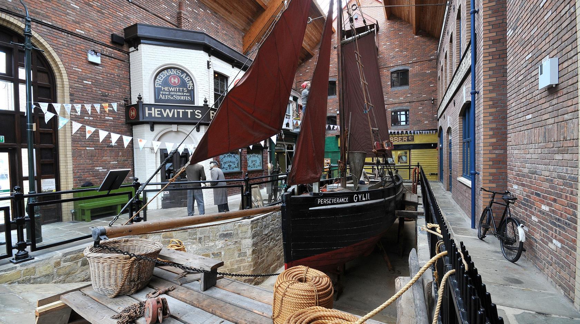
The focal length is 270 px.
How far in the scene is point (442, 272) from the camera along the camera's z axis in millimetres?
2072

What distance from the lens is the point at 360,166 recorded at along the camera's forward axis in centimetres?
684

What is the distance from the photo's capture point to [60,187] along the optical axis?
7.50m

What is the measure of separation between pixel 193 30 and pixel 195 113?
320cm

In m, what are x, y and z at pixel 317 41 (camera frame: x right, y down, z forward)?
(2.27, -10.15, 22.59)

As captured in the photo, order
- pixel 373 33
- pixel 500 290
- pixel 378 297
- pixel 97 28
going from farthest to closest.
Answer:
pixel 373 33
pixel 97 28
pixel 378 297
pixel 500 290

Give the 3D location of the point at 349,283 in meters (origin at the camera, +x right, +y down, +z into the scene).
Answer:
(1.48, 3.01, 6.69)

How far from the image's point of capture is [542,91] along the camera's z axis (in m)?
3.44

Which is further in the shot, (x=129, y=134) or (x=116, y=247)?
(x=129, y=134)

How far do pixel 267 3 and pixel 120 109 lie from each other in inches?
375

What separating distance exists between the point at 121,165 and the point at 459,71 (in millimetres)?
10827

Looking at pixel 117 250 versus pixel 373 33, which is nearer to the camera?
pixel 117 250

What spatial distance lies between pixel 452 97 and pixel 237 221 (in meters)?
8.47

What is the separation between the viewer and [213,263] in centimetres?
297

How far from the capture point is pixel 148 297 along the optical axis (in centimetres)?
260

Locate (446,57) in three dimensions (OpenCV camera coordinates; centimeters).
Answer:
(698, -467, 1198)

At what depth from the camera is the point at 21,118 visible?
265 inches

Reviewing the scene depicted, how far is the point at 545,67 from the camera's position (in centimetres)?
318

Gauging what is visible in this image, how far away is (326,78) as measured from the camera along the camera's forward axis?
231 inches

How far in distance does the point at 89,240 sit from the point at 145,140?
14.5ft

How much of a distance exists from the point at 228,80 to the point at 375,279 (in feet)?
30.1

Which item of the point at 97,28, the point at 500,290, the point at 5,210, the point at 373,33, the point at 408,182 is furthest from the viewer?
the point at 408,182

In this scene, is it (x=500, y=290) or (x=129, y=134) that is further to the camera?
(x=129, y=134)
